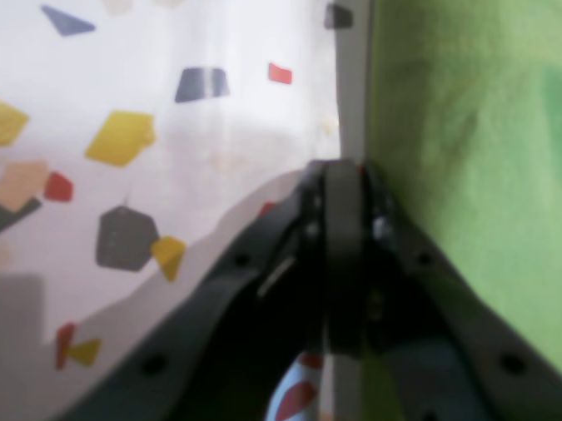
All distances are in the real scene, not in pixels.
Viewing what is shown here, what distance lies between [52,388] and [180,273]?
36mm

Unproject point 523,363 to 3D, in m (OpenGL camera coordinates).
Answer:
(0.035, -0.022, -0.060)

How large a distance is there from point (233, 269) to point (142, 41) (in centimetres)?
5.6

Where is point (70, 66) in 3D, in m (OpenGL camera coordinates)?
(-0.044, 0.030, -0.101)

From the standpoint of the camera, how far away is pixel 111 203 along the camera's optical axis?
104 millimetres

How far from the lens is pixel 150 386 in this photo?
0.205 feet

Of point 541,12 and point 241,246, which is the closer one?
point 241,246

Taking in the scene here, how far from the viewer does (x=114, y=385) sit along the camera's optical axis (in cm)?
6.3

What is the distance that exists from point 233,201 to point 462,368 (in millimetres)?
65

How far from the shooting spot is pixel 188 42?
0.106m

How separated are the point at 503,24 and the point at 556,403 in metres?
0.101

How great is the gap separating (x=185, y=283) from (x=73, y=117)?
0.043 m

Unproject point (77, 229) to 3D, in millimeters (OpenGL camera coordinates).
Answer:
(-43, -4, -103)

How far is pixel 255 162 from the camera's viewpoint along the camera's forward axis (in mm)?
110

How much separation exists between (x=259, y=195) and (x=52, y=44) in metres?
0.053

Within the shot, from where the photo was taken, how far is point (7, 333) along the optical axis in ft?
0.332

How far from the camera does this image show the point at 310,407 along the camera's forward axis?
11.7 cm

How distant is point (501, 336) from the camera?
0.065 metres

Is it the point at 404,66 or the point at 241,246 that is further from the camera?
the point at 404,66

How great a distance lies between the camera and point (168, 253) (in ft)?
0.350
